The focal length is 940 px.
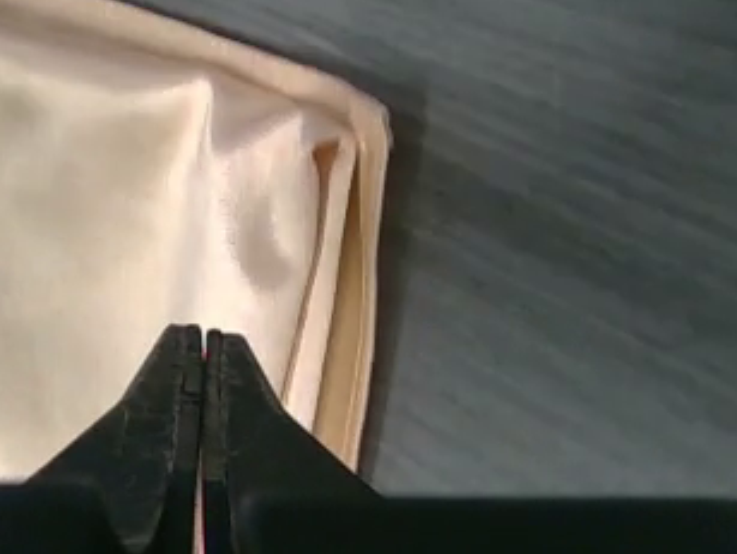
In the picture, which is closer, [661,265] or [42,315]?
[661,265]

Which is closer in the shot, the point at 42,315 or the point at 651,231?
the point at 651,231

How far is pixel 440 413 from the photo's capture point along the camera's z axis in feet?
0.607

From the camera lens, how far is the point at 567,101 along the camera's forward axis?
157 millimetres

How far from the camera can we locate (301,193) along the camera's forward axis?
0.178 m

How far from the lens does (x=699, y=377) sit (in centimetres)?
15.7

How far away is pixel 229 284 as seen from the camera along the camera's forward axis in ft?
0.626

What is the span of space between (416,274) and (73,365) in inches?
4.19

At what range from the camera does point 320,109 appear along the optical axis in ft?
0.588

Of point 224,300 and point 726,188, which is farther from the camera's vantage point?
point 224,300

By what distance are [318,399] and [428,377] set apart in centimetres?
2.4

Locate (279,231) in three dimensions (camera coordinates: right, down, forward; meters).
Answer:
(-0.018, -0.009, 0.183)

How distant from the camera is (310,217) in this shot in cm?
17.9

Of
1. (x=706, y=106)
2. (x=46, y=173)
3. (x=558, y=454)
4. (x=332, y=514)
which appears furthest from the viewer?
(x=46, y=173)

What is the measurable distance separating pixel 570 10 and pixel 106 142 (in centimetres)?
10.8

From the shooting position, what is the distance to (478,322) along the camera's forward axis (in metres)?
0.176

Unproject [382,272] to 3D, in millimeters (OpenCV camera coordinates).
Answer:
(2, -1, 184)

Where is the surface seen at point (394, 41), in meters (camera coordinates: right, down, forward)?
(0.004, -0.043, 0.171)

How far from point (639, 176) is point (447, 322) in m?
0.044

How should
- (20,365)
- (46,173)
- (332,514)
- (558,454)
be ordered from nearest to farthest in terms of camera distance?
(332,514) < (558,454) < (46,173) < (20,365)

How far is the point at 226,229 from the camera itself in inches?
7.35

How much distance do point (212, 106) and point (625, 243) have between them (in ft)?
0.274
